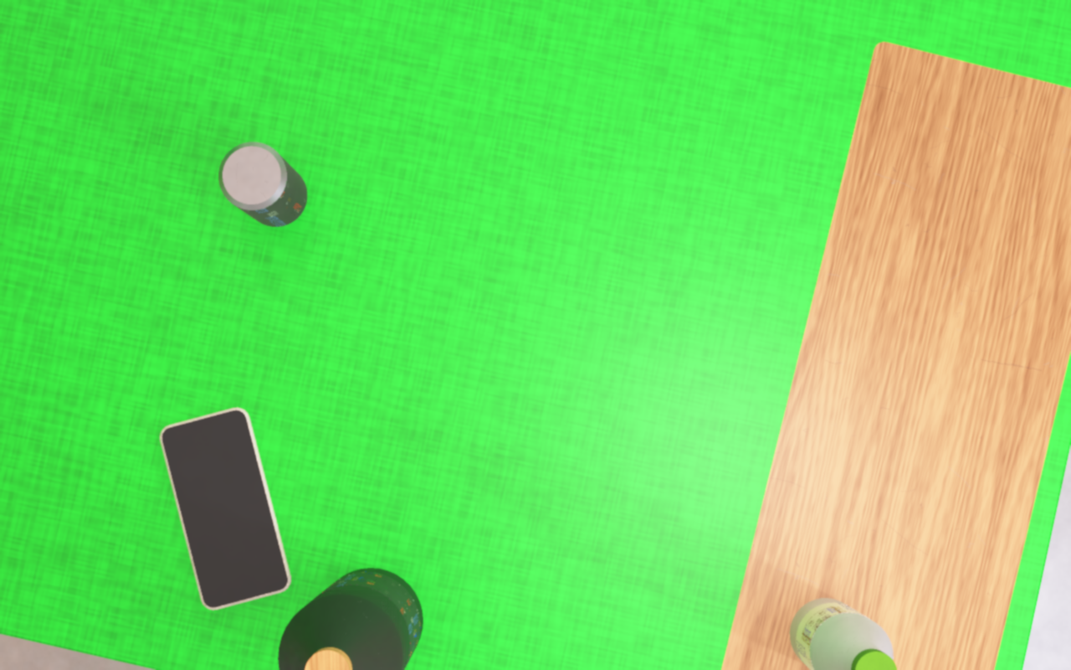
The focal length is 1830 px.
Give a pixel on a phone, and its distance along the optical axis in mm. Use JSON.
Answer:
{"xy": [225, 508], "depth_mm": 1523}

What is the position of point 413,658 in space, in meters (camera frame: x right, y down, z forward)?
(-0.101, 0.269, 1.526)

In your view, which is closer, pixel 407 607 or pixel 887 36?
pixel 407 607

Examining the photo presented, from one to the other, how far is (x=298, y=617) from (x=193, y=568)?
0.852 ft

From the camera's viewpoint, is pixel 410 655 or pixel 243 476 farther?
pixel 243 476

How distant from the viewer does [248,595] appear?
1520 mm

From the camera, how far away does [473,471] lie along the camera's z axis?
153.2cm

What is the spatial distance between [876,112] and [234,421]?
0.597m

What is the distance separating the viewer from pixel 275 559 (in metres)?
1.521

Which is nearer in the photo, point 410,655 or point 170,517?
point 410,655

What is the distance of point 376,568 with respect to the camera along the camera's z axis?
152.8 centimetres

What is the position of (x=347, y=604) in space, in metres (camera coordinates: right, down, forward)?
(-0.132, 0.189, 1.287)

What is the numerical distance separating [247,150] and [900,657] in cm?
67.6

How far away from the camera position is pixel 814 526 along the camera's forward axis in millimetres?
1529

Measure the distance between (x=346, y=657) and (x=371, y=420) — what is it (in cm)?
34.1

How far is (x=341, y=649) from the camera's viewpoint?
1236mm

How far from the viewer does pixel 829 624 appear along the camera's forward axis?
1.388m

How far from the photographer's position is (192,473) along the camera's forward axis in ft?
5.003
